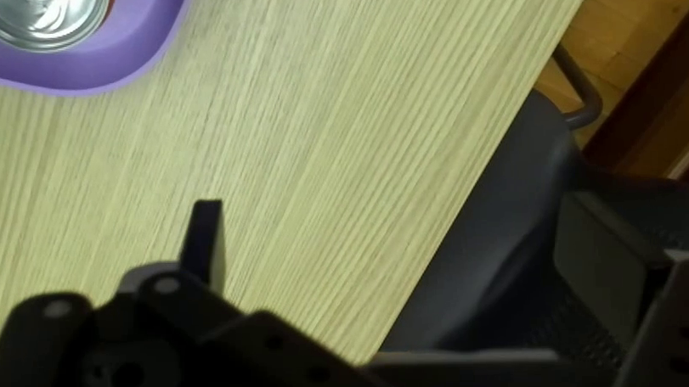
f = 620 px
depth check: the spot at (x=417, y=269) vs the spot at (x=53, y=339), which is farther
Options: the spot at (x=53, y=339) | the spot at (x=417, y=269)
the spot at (x=417, y=269)
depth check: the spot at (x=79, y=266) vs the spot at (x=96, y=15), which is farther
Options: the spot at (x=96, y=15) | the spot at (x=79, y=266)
the spot at (x=79, y=266)
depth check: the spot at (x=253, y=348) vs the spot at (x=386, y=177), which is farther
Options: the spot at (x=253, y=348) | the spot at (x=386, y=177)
the spot at (x=386, y=177)
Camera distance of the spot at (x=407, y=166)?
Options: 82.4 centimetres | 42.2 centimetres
42.2 centimetres
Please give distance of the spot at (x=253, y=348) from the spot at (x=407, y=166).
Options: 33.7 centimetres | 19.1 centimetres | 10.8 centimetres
33.7 centimetres
